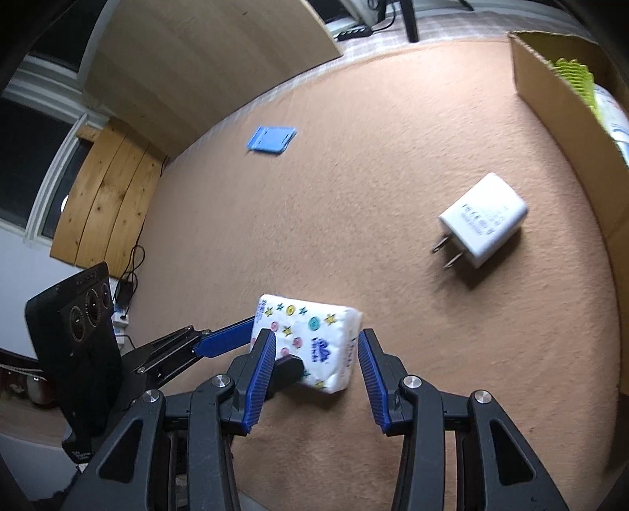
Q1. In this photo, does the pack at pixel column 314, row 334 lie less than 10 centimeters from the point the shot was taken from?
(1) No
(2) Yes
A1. (1) No

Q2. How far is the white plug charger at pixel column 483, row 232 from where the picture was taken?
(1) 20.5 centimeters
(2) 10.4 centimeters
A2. (2) 10.4 centimeters

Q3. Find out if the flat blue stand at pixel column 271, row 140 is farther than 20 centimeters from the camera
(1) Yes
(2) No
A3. (1) Yes

